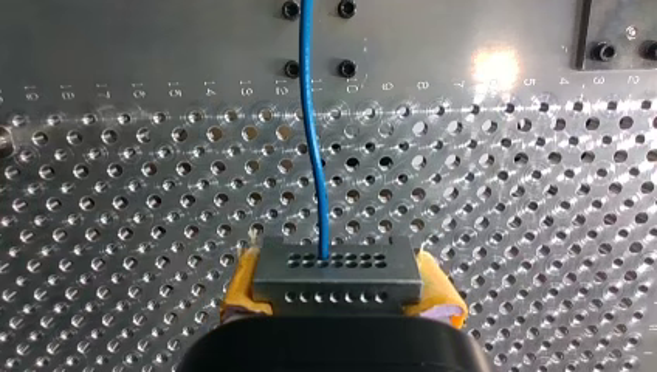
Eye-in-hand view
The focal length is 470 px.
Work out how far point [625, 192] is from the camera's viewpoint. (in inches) about 11.3 inches
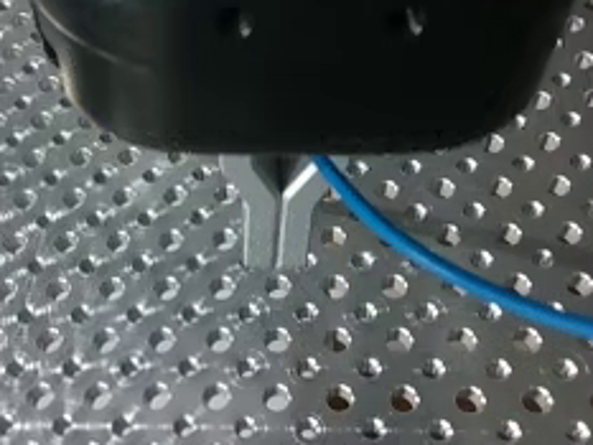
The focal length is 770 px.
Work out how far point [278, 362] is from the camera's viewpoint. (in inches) about 10.2 inches
